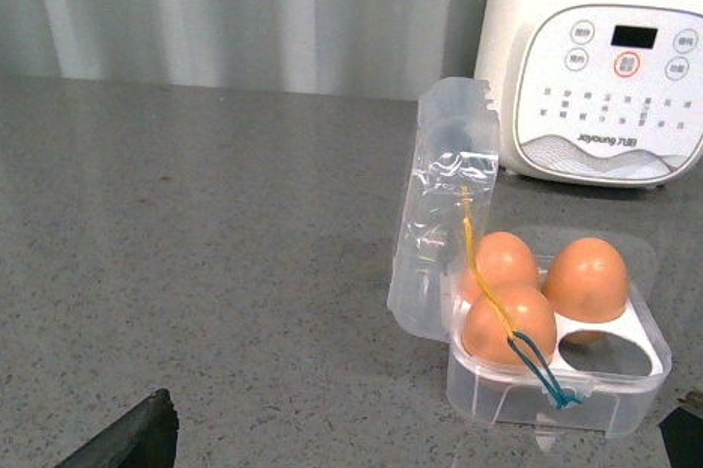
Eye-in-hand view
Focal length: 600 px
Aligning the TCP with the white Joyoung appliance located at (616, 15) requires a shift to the right.
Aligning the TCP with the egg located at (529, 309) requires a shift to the right.
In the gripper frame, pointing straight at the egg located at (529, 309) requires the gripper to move down.
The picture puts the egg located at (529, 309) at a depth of 0.27 meters.
